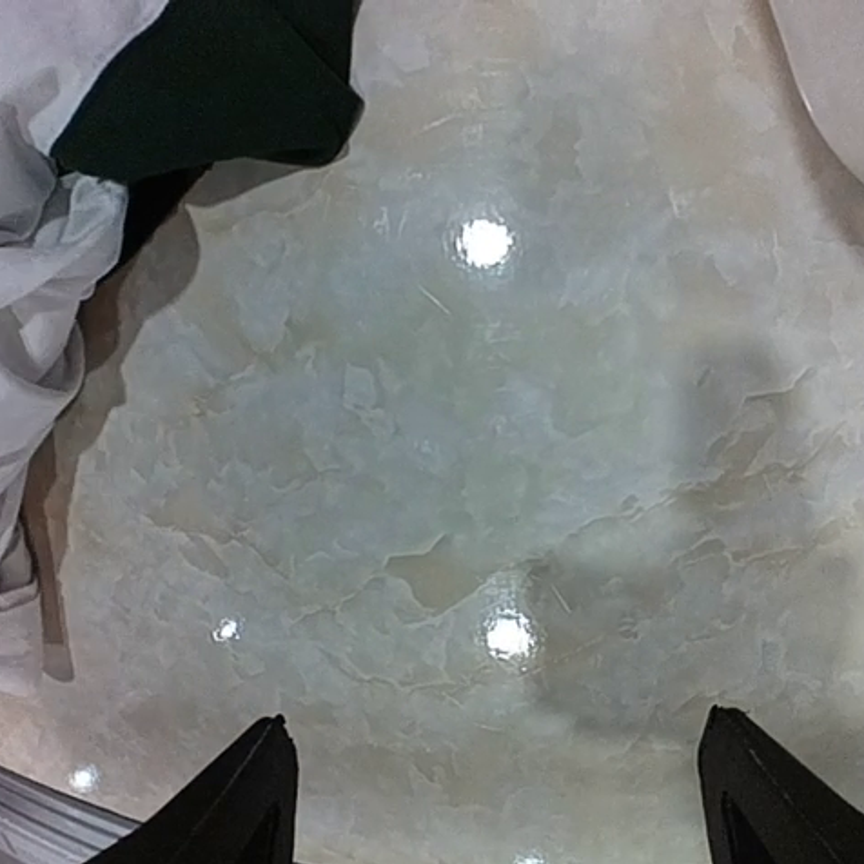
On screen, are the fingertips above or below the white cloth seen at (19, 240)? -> below
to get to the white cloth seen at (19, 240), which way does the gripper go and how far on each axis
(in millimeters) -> left by 181 millimeters, up by 78 millimeters, forward by 133 millimeters
